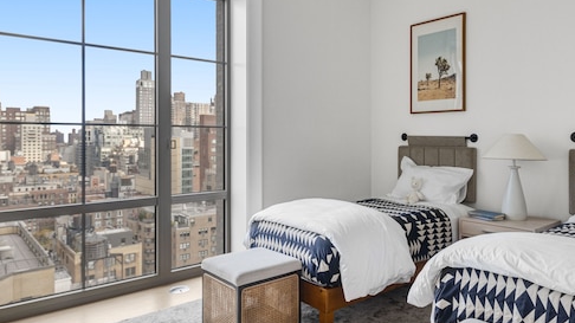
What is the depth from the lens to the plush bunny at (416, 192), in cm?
369.7
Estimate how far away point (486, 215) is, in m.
3.320
